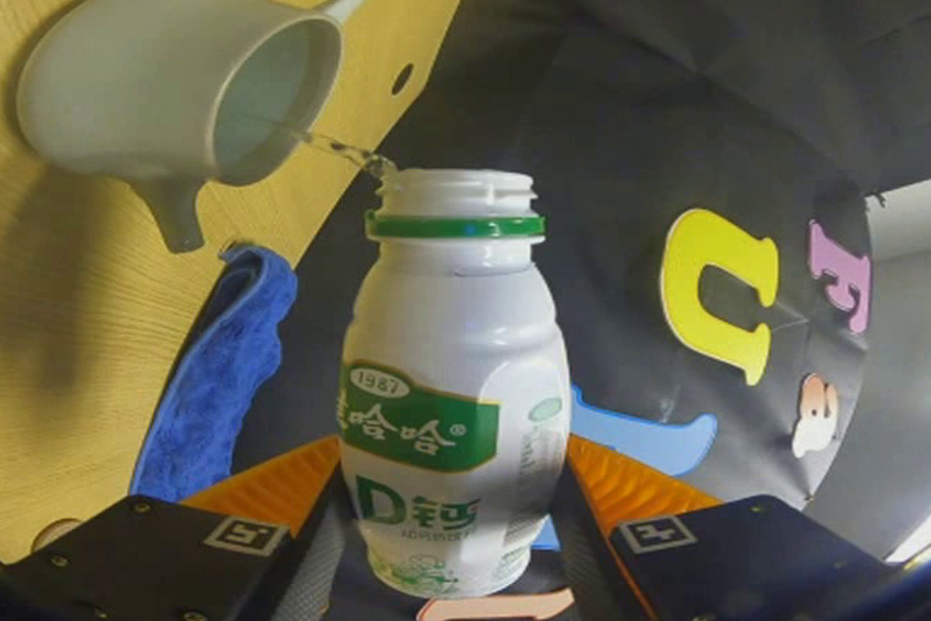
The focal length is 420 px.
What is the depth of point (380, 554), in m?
0.112
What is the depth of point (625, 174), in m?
0.575
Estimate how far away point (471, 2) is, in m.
0.490
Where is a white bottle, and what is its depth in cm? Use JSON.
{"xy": [455, 399], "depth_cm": 8.5}
